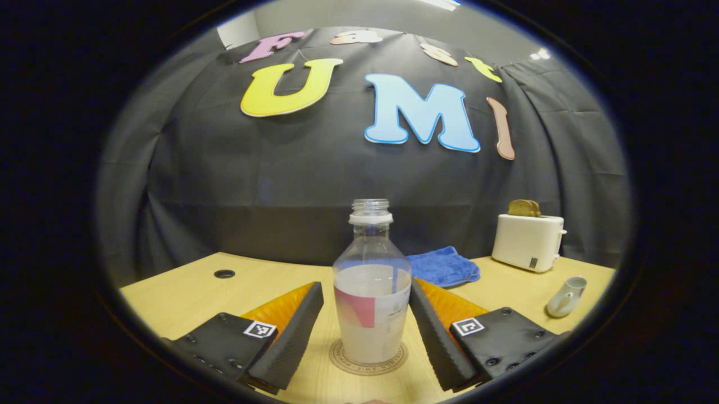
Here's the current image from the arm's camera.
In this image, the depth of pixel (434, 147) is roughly 18.7 in.
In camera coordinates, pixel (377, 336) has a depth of 4.4 in.
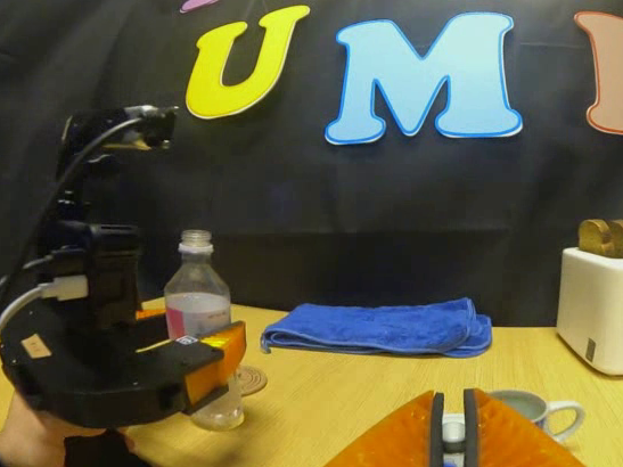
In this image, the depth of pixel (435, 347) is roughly 18.8 in.
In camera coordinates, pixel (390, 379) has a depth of 16.7 in.
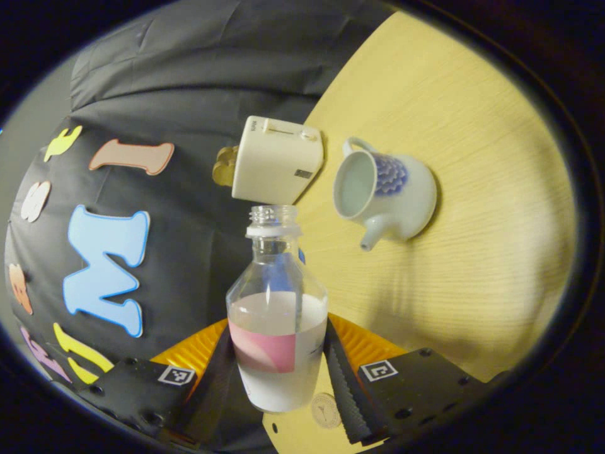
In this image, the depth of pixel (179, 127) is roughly 20.0 in.
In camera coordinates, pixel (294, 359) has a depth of 3.7 in.
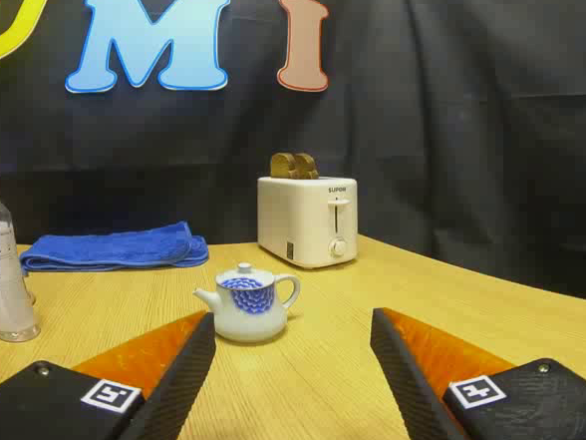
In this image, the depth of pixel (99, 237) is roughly 22.4 in.
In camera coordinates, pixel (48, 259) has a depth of 16.8 in.
